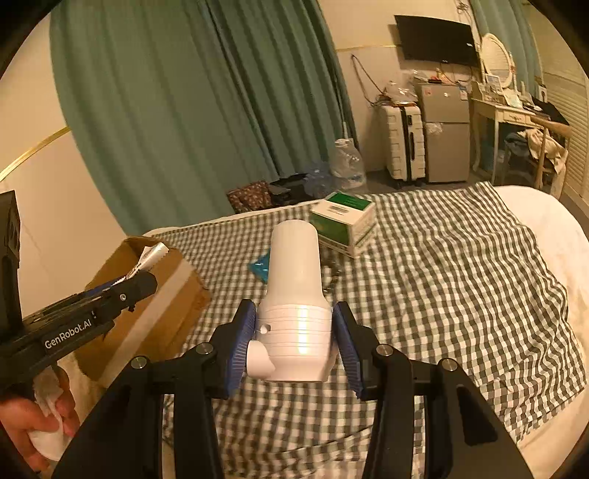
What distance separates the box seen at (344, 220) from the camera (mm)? Maybe 351 mm.
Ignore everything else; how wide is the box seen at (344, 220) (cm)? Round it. Somewhere near 12 cm.
